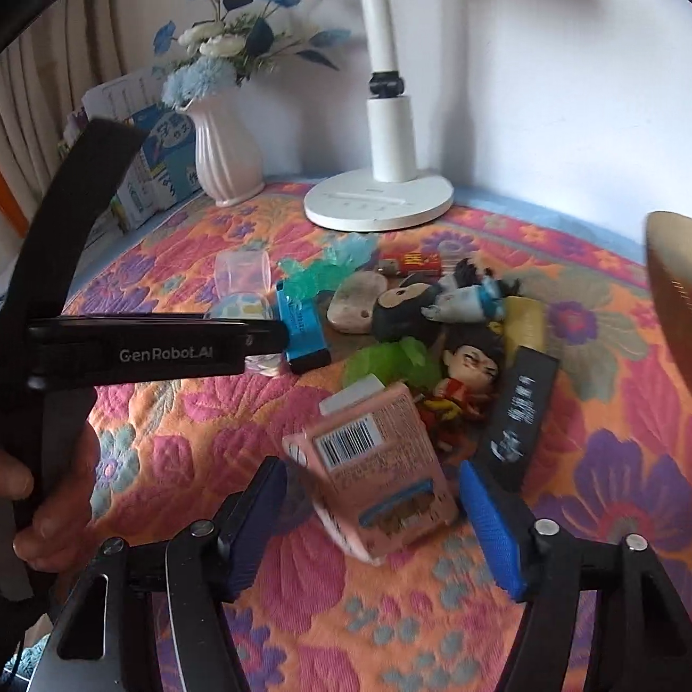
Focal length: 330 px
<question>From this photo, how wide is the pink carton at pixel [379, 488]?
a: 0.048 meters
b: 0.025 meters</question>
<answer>a</answer>
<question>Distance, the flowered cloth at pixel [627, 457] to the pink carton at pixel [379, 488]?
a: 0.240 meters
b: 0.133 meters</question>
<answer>b</answer>
